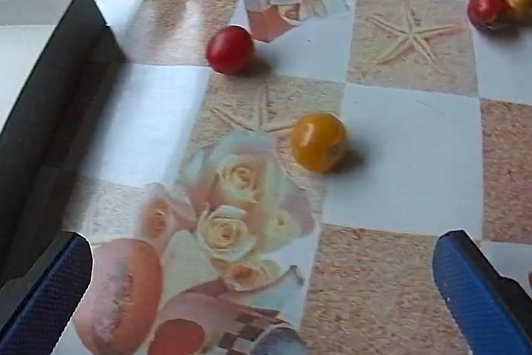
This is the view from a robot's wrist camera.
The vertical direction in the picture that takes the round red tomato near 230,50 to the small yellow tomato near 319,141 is down.
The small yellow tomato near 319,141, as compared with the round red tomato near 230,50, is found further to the right in the image.
